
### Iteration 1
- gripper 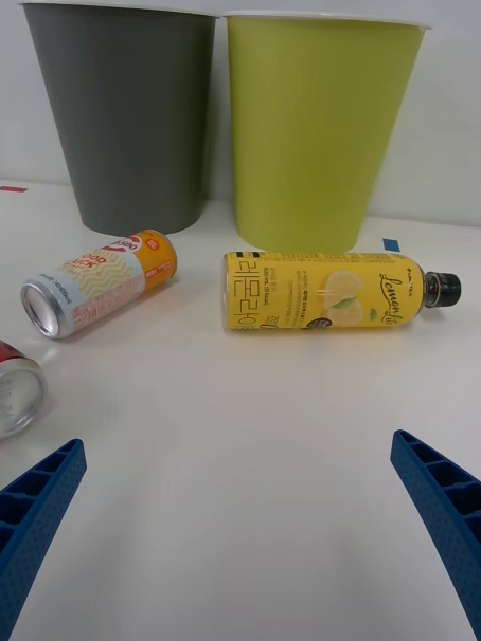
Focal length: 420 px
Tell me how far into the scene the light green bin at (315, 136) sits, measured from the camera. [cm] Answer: about 40.2 centimeters
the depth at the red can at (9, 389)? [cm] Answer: about 23.7 centimeters
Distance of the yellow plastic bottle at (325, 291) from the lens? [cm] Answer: about 32.7 centimeters

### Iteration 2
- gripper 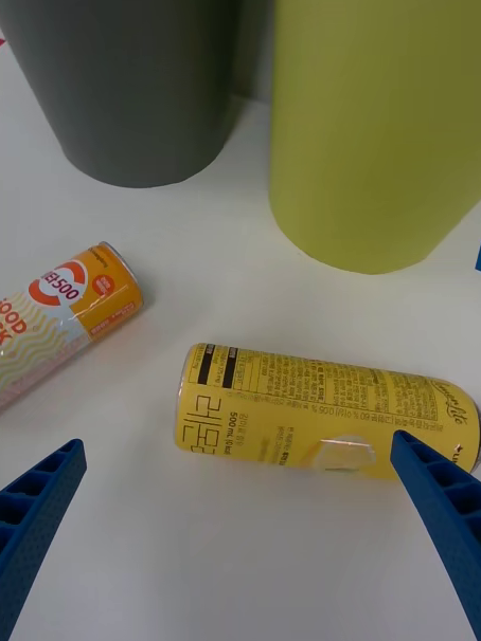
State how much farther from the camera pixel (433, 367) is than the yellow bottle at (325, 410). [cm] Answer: about 8.5 centimeters

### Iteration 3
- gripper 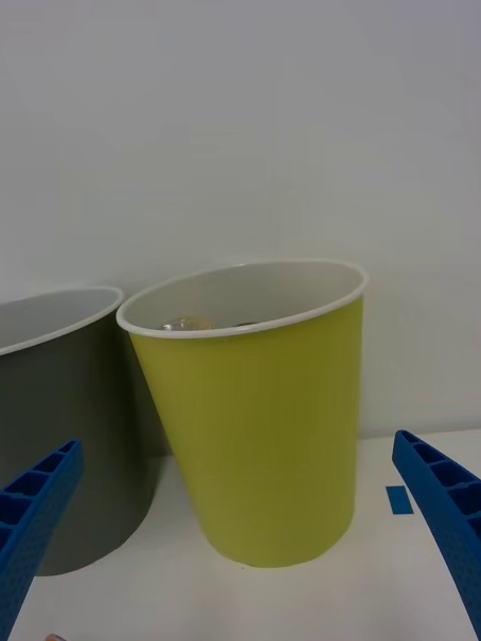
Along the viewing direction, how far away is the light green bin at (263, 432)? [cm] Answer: about 29.5 centimeters
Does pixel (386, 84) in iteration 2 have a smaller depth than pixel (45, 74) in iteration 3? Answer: yes
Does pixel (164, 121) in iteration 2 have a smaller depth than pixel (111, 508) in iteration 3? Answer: yes
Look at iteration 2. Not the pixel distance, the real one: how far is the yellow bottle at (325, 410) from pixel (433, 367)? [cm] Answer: about 12.9 centimeters
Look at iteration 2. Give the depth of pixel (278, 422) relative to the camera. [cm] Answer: about 21.4 centimeters
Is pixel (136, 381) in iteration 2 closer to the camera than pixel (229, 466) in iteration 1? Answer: no
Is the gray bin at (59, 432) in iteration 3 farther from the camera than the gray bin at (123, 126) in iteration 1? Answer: no
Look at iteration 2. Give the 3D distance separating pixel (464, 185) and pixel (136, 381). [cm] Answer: about 24.0 centimeters
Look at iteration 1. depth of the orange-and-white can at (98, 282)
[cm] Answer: about 33.0 centimeters
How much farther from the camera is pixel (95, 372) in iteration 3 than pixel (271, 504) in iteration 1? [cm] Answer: 12.7 centimeters
